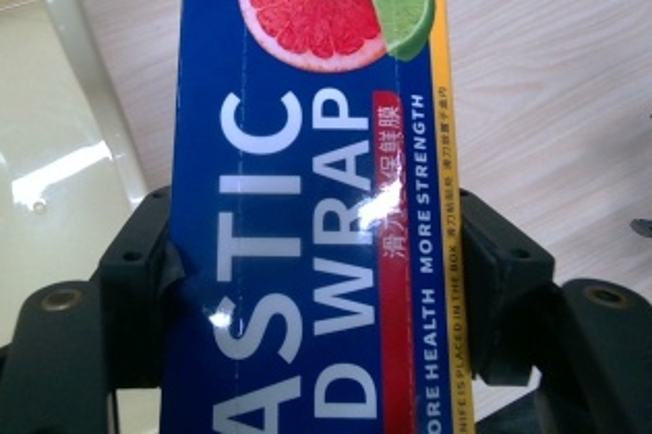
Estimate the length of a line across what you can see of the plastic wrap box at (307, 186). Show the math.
Physical span ≈ 5.3 cm
Edges: (172, 186), (458, 186)
Span in the image = 458 − 172 = 286 px
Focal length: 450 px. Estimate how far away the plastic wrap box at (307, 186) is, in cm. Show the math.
Distance from the camera = focal length × physical span ÷ span in the image = 450 × 5.3 ÷ 286 = 8.3 cm
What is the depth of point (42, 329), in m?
0.062
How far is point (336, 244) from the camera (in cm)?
8.1
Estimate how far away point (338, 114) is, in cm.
8.6
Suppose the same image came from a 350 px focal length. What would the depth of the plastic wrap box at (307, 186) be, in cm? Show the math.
Distance from the camera = focal length × physical span ÷ span in the image = 350 × 5.3 ÷ 286 = 6.5 cm
